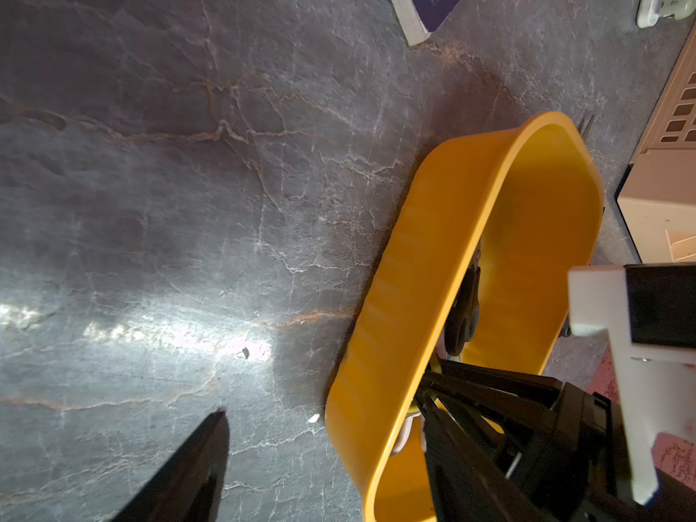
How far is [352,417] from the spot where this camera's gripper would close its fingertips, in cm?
8.7

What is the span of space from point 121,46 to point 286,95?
65 mm

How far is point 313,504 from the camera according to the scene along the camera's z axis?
230 mm

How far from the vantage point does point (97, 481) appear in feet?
0.431

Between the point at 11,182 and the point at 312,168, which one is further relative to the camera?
the point at 312,168

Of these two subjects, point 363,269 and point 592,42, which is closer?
point 363,269

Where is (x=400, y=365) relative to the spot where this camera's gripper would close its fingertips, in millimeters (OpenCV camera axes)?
(34, 0, 57)

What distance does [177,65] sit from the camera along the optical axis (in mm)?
109

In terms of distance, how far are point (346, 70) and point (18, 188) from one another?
14.5 centimetres

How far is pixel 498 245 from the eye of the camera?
0.276 metres

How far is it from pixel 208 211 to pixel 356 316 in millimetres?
116

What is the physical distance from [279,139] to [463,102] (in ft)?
0.459

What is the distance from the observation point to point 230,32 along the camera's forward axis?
0.384 feet

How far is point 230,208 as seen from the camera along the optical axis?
0.135m

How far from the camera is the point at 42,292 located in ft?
0.336

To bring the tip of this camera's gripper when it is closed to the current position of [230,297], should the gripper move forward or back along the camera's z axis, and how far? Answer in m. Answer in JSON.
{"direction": "forward", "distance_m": 0.051}

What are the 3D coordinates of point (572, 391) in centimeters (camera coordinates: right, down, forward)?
(12.9, 7.1, 18.0)

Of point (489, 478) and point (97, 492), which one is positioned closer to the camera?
point (489, 478)

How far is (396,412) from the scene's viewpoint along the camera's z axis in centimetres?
14.7

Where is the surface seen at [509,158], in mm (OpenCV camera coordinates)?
(74, -45, 142)

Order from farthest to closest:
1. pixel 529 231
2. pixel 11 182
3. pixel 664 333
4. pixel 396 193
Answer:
pixel 529 231 → pixel 396 193 → pixel 664 333 → pixel 11 182

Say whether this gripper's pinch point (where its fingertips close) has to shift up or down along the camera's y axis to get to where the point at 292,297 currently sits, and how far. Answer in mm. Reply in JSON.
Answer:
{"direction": "up", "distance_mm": 30}

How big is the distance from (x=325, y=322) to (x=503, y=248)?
0.604 ft

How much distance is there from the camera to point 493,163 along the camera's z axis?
5.64 inches

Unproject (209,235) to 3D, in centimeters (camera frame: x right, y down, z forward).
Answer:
(-6.5, -1.1, 13.3)

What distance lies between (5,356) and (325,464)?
20.1 centimetres

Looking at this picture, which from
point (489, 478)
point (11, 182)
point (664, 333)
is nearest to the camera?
point (489, 478)
